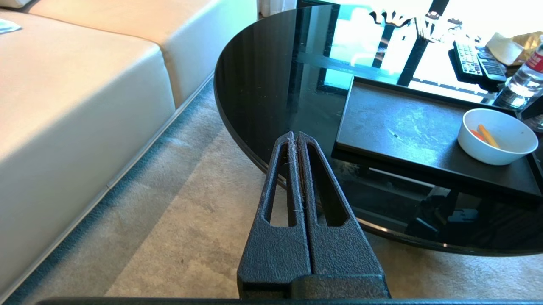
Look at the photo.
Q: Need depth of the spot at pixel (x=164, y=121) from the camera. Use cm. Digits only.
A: 100.5
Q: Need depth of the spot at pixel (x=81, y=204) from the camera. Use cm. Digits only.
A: 73.7
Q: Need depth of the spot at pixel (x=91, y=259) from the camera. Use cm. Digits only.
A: 81.6
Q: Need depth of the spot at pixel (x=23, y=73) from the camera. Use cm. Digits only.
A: 68.5
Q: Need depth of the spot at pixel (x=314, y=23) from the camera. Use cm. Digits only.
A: 91.4
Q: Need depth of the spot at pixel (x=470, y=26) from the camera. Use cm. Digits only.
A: 95.2
